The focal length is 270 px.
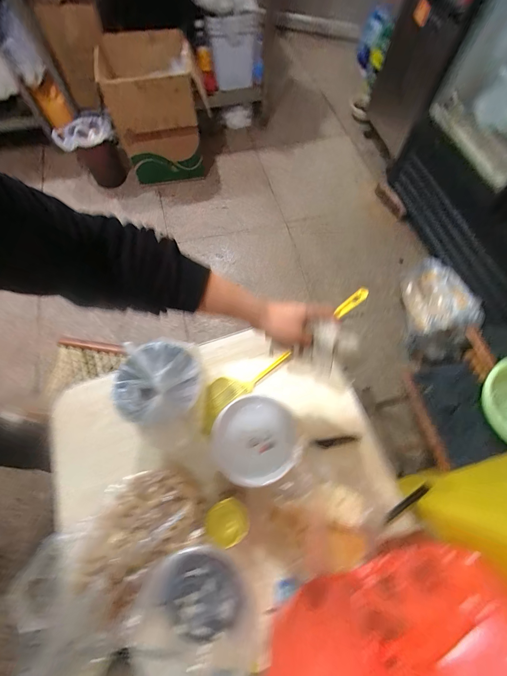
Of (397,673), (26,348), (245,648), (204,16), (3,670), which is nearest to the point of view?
(397,673)

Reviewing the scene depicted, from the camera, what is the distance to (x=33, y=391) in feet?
3.623

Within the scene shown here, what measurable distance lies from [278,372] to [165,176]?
4.627 ft

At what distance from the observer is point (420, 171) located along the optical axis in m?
1.375

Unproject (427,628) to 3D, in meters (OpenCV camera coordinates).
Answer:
(0.185, 0.309, 0.289)

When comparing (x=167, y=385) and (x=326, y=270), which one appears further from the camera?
(x=326, y=270)

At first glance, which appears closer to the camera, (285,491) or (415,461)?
(285,491)

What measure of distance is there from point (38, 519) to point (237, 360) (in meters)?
0.929

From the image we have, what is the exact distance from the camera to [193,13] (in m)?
1.402

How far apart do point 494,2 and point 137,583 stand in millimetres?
1551

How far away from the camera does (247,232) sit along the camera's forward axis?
1.422m

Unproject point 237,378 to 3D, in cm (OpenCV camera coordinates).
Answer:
(-3.5, 8.7, 58.0)

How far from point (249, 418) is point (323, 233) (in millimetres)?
1211

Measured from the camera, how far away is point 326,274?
52.46 inches

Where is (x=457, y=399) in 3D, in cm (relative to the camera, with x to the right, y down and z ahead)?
(59.9, 18.0, 80.0)

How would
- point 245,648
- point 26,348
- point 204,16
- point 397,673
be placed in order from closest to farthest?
point 397,673
point 245,648
point 26,348
point 204,16

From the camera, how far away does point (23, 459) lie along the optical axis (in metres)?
0.552

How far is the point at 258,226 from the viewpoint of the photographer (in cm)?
143.0

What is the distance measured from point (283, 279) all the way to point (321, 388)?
88.0 centimetres

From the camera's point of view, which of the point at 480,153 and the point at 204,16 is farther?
the point at 204,16

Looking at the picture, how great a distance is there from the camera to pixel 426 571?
1.231ft

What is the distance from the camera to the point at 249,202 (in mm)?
1495

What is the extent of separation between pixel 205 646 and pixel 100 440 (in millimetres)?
379
